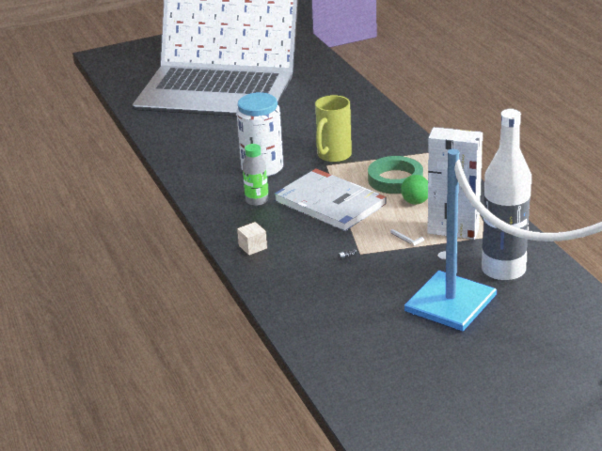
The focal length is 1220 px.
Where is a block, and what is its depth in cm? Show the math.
Location: (252, 238)
Endpoints: (247, 224), (256, 251)
Span in pixels = √((256 − 247)² + (251 − 224)²) = 28 px
Actual span ≈ 5.1 cm
Distance = focal length × actual span ÷ span in pixels = 1220 × 5.1 ÷ 28 = 222.2 cm
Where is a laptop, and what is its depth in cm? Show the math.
Location: (221, 54)
Endpoints: (162, 52), (293, 59)
Span in pixels = √((293 − 162)² + (59 − 52)²) = 131 px
Actual span ≈ 31.8 cm
Distance = focal length × actual span ÷ span in pixels = 1220 × 31.8 ÷ 131 = 296.2 cm
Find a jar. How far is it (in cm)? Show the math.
Location: (261, 129)
Endpoints: (239, 136), (280, 133)
Span in pixels = √((280 − 239)² + (136 − 133)²) = 41 px
Actual span ≈ 8.1 cm
Distance = focal length × actual span ÷ span in pixels = 1220 × 8.1 ÷ 41 = 241.0 cm
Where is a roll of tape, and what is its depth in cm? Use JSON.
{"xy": [391, 165], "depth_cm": 243.0}
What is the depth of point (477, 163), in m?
2.128
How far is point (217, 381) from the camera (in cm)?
315.8
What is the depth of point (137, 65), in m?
2.923
